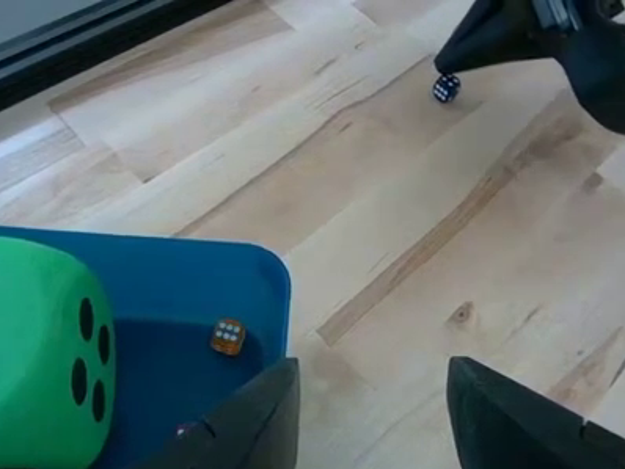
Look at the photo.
> In the camera's view, which way, left or right, should the tiny dark die @ (446, 90) be pushed to move it toward the gripper?
left
> With y growing downward, would a filter keeping objects whose y is greater than the y of the tiny dark die @ (446, 90) keep the tiny orange die @ (228, 336)?
yes
> Suppose the picture is reflected across a vertical line. Would the tiny dark die @ (446, 90) then sit to the left or right of the tiny orange die @ (228, 336)?
left
